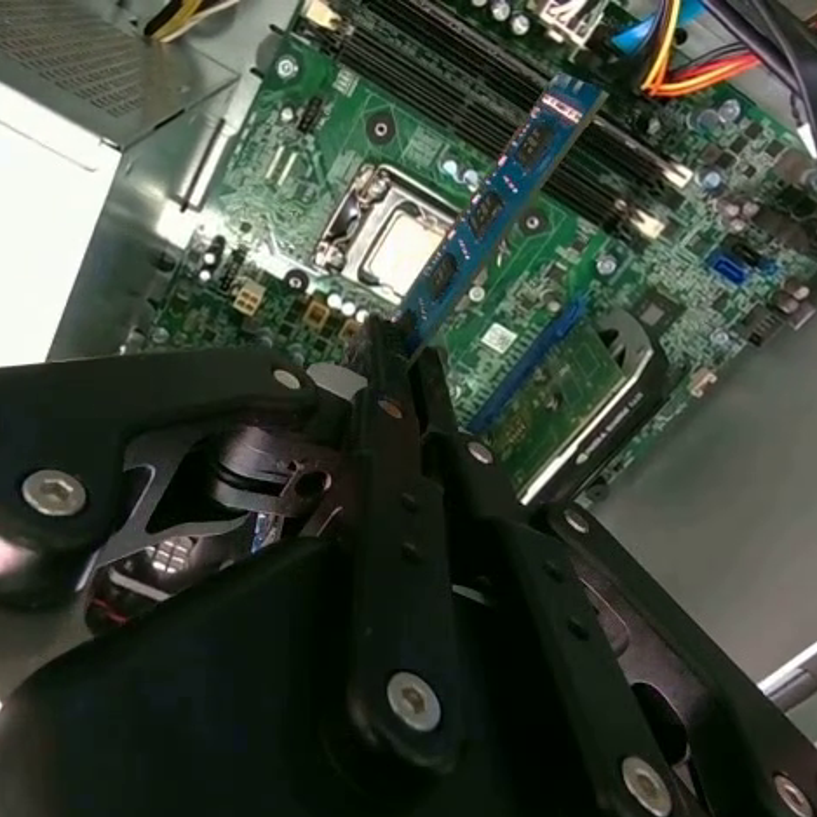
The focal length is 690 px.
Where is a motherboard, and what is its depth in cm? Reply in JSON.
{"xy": [655, 260], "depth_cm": 29.9}
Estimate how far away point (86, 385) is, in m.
0.091
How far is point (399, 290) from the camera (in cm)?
30.6
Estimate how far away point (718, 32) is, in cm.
26.0
